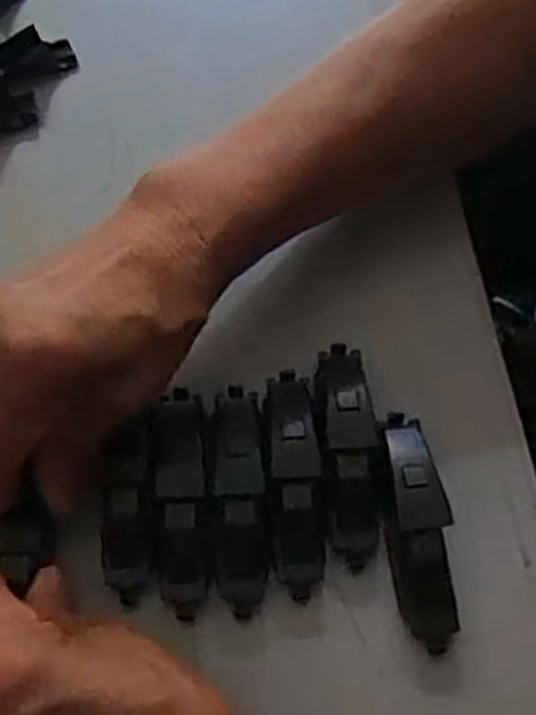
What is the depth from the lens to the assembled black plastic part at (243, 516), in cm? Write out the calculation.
Edges: (237, 386), (243, 619)
Real size across the view ~ 8.3 cm
Size in pixels = sqrt((243 - 237)**2 + (619 - 386)**2) = 233 px
Focal length ~ 870 px
Distance from the camera = focal length * real size / size in pixels = 870 * 8.3 / 233 = 31.0 cm
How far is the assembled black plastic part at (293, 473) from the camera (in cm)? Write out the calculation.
Edges: (288, 371), (303, 602)
Real size across the view ~ 8.3 cm
Size in pixels = sqrt((303 - 288)**2 + (602 - 371)**2) = 231 px
Distance from the camera = focal length * real size / size in pixels = 870 * 8.3 / 231 = 31.3 cm
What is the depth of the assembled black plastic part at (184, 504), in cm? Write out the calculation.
Edges: (174, 389), (187, 621)
Real size across the view ~ 8.2 cm
Size in pixels = sqrt((187 - 174)**2 + (621 - 389)**2) = 232 px
Distance from the camera = focal length * real size / size in pixels = 870 * 8.2 / 232 = 30.7 cm
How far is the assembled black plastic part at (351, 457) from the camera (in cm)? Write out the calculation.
Edges: (335, 343), (361, 569)
Real size across the view ~ 8.3 cm
Size in pixels = sqrt((361 - 335)**2 + (569 - 343)**2) = 227 px
Distance from the camera = focal length * real size / size in pixels = 870 * 8.3 / 227 = 31.8 cm
